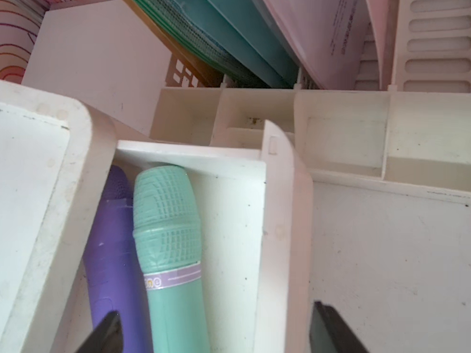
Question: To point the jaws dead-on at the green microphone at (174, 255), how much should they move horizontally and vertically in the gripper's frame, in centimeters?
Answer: Move 2.7 cm left and 5.4 cm down.

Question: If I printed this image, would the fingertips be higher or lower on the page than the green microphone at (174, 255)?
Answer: The fingertips are lower in the image.

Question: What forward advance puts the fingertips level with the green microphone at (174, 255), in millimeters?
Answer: About 83 mm along the axis.

